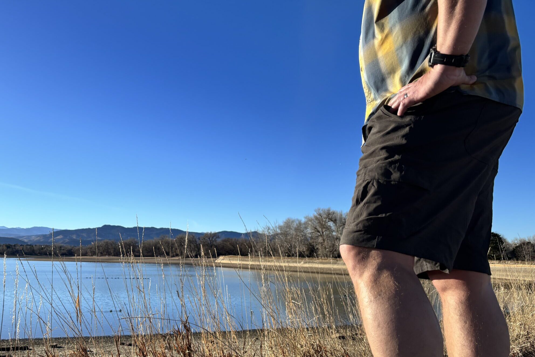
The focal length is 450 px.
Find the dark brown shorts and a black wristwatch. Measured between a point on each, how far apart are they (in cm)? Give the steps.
Dark brown shorts: pixel (431, 181), depth ≈ 73.3 cm
Black wristwatch: pixel (447, 59), depth ≈ 76.7 cm
Offset across the image ≈ 20.9 cm
Depth offset = 76.7 − 73.3 = 3.4 cm
Total distance = √(offset across the image² + depth offset²) = √(20.9² + 3.4²) = 21.2 cm
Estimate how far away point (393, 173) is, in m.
0.73
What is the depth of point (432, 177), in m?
0.73
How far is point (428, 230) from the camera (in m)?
0.72
